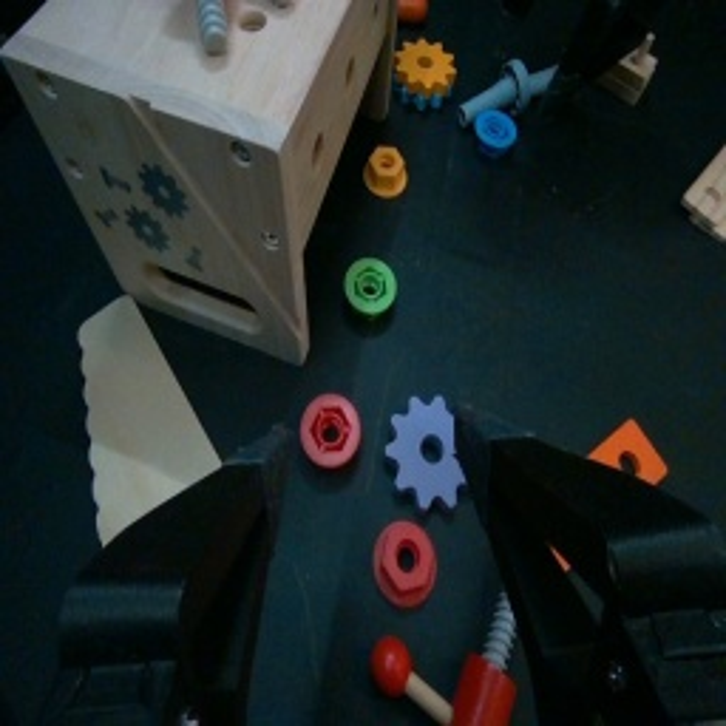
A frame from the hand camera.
At which pixel can you see a wooden box, and how far away, in inches?
Answer: x=214, y=146, 6.3 in
